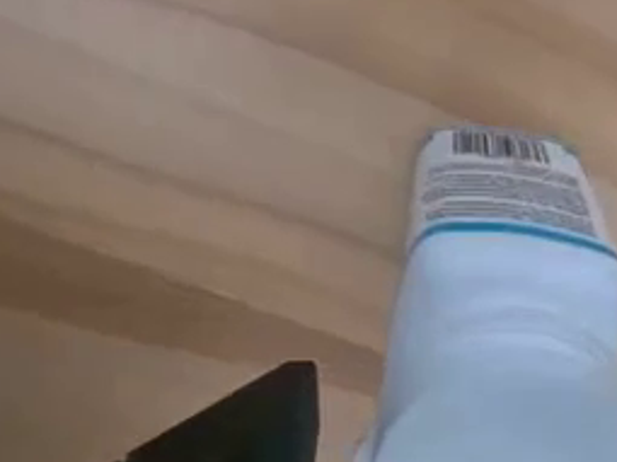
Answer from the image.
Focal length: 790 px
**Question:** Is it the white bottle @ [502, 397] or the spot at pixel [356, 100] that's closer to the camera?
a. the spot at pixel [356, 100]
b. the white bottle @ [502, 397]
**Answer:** b. the white bottle @ [502, 397]

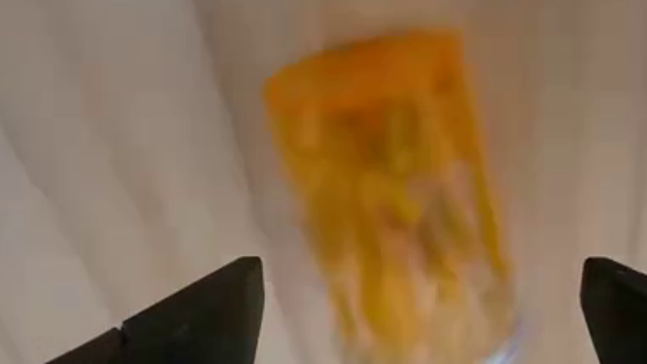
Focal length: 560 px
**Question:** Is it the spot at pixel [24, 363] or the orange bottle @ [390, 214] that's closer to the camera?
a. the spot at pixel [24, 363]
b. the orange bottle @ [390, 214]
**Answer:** b. the orange bottle @ [390, 214]

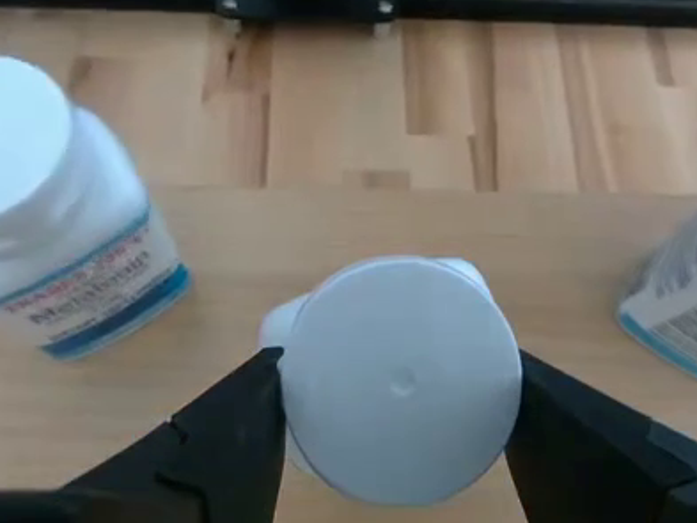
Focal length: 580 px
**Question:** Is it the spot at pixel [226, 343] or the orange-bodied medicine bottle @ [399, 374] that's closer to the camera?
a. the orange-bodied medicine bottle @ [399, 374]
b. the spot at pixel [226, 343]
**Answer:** a. the orange-bodied medicine bottle @ [399, 374]

